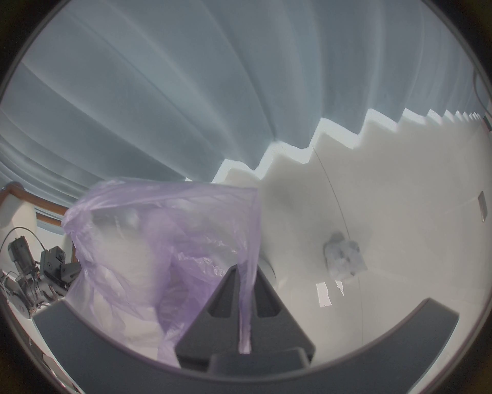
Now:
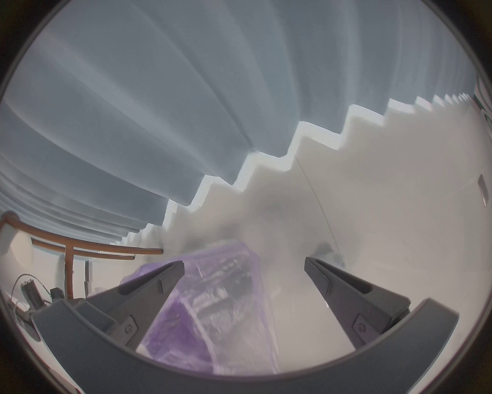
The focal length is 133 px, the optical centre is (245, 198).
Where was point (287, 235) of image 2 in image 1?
[303, 221]
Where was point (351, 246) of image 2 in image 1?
[360, 236]
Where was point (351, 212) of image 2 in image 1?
[362, 205]
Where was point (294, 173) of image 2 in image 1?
[312, 165]
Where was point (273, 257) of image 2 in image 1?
[288, 242]
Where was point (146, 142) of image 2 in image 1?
[174, 119]
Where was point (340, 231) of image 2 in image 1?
[351, 222]
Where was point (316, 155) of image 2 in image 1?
[333, 151]
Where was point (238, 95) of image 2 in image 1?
[276, 86]
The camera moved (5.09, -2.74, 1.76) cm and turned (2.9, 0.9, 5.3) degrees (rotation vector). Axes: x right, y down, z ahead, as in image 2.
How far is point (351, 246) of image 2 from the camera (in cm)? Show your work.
Same point in image 1: (360, 236)
Lens distortion: too large to triangulate
Depth: about 24.5 cm
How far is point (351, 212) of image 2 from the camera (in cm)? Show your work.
Same point in image 1: (362, 205)
Lens distortion: too large to triangulate
Depth: about 26.6 cm
